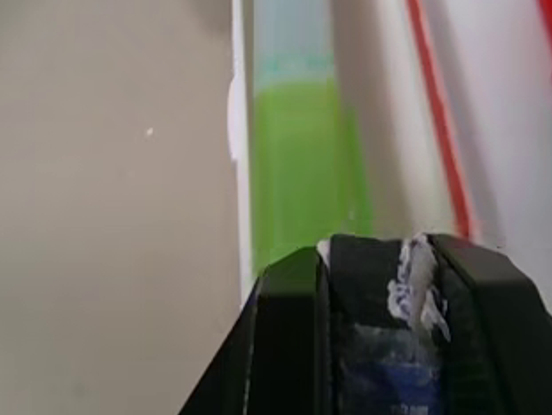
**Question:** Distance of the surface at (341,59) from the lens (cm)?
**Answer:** 15.3 cm

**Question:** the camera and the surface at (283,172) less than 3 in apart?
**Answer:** No

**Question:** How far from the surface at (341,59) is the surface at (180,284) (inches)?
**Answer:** 2.4 in

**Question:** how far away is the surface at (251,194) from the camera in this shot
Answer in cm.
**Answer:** 12.1 cm

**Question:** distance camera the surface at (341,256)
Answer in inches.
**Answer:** 3.4 in

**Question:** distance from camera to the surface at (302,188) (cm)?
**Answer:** 11.4 cm

